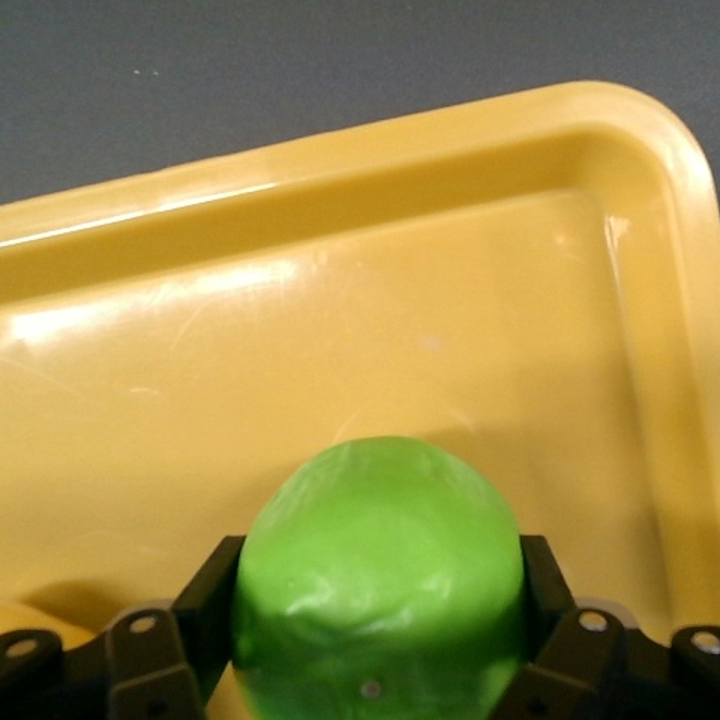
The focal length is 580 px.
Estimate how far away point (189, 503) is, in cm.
20.7
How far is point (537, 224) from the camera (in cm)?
19.5
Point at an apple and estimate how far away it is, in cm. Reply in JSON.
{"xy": [378, 579], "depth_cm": 12.1}
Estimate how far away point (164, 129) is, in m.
0.200
